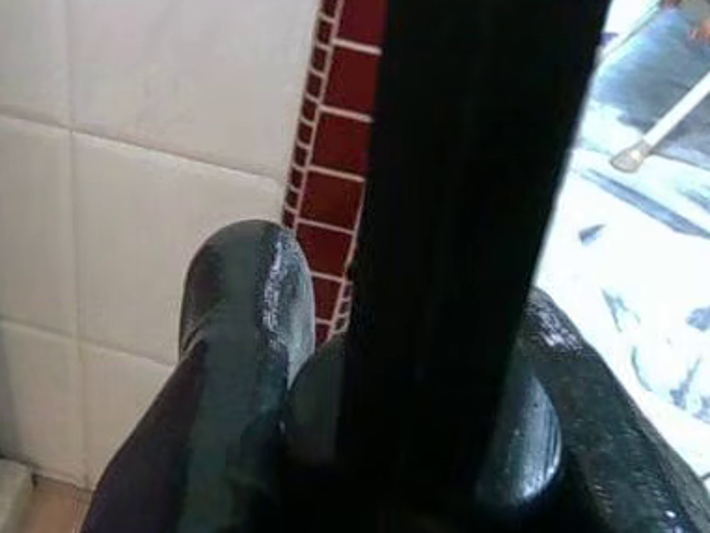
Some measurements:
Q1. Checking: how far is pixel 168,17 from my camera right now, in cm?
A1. 50.8 centimeters from the camera.

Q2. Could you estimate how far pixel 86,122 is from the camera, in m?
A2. Its depth is about 0.570 meters.

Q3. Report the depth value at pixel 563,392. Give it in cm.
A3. 7.0 centimeters from the camera.

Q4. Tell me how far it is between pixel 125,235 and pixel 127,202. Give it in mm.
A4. My estimate is 35 millimeters.

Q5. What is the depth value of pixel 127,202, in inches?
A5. That's 24.1 inches.

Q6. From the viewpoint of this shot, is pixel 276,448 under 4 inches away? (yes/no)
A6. Yes

